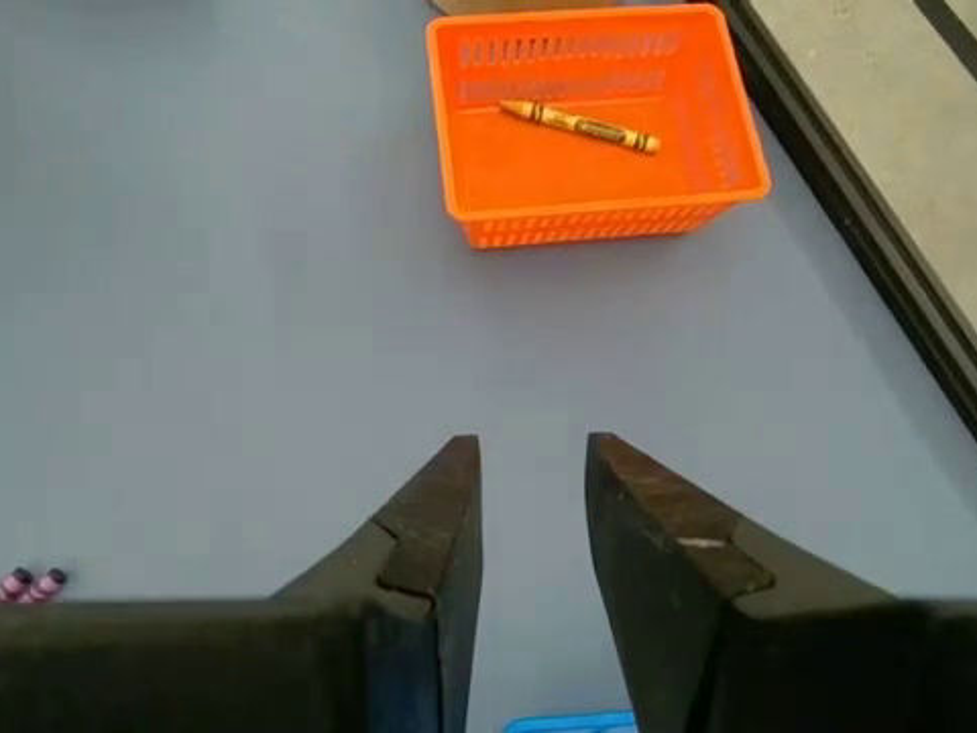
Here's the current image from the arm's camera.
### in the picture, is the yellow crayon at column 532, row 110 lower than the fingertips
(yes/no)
no

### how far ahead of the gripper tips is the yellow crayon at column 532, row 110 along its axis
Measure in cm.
approximately 30 centimeters

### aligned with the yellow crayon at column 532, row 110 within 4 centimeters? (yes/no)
no

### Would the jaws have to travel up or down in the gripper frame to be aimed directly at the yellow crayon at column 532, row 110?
up

